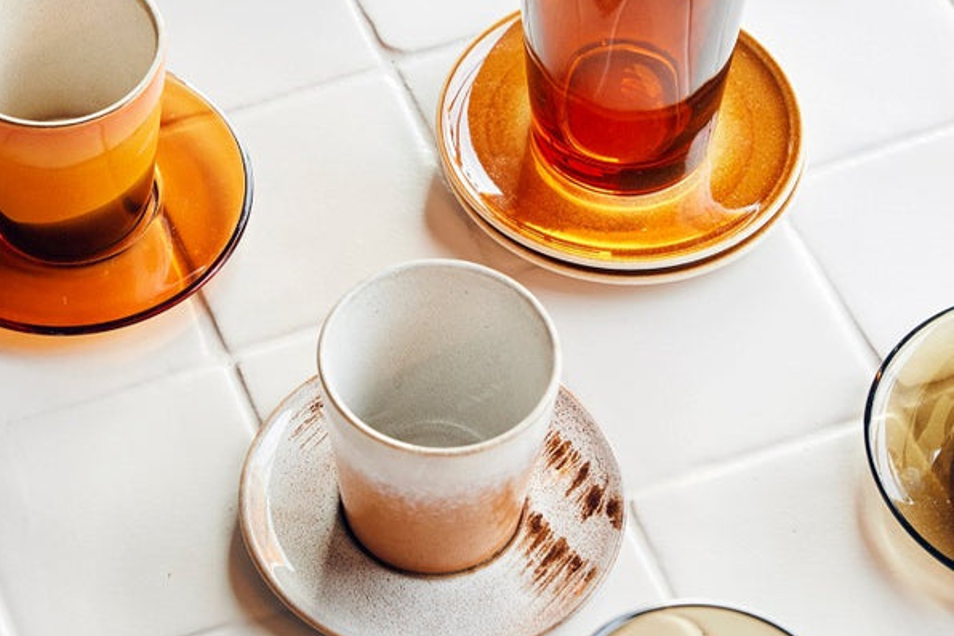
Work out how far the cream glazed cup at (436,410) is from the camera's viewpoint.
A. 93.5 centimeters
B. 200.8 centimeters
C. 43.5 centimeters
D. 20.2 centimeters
A
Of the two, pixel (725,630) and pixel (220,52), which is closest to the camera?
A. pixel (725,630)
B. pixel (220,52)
A
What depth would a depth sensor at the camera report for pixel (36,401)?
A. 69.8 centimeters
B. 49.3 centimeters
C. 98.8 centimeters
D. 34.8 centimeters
C
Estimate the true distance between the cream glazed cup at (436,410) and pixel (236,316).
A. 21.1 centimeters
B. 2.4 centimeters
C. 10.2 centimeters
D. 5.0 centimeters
C
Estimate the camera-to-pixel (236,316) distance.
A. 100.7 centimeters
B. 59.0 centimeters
A
